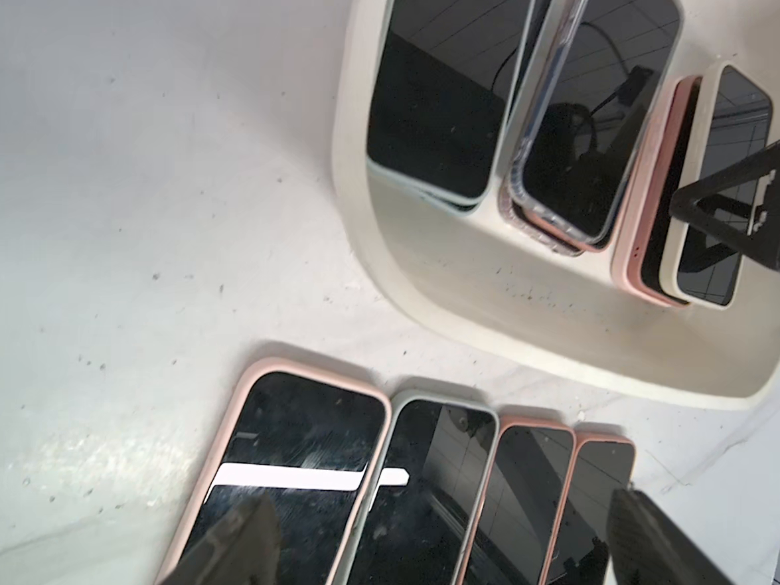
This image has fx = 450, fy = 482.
[request] How much reach is still needed along the approach axis to get level with the pink-cased phone at column 273, row 364?
[reply] About 3.8 in.
[request] Left or right of the claw is the pink-cased phone at column 273, row 364?
[reply] Left.
